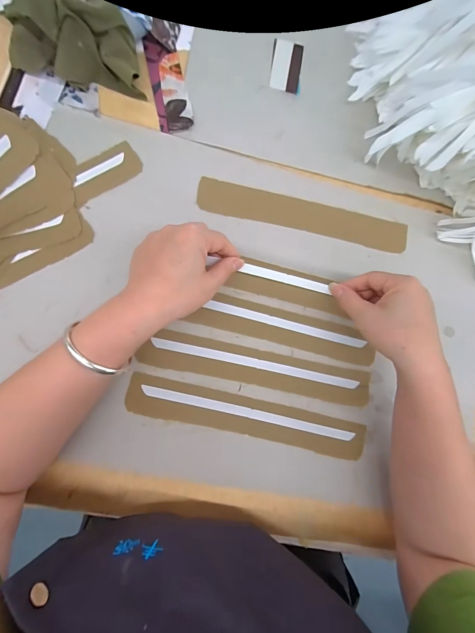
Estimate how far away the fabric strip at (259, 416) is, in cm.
32.7
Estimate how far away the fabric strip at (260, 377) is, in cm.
33.5
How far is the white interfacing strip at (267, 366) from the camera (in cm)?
33.4
